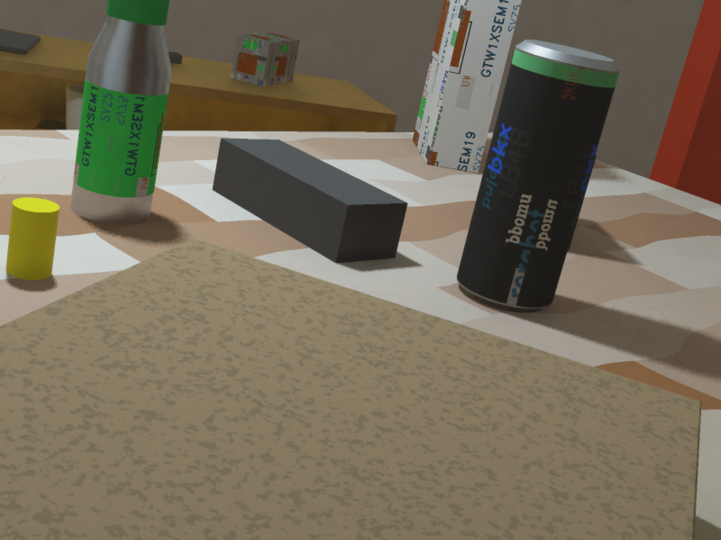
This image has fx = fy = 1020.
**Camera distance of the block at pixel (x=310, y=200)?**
Around 55.6 cm.

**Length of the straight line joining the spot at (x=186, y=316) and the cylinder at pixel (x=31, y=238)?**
Around 13.1 cm, point to point.

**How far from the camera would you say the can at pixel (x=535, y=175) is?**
I'd say 50.2 cm.

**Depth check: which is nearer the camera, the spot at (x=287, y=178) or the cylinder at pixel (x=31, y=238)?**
Should be the cylinder at pixel (x=31, y=238).

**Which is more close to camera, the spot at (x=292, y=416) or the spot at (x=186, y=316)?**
The spot at (x=292, y=416), by the look of it.

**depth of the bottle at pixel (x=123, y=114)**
About 50.9 cm.

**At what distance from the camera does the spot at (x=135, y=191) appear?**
Maybe 52.8 cm.

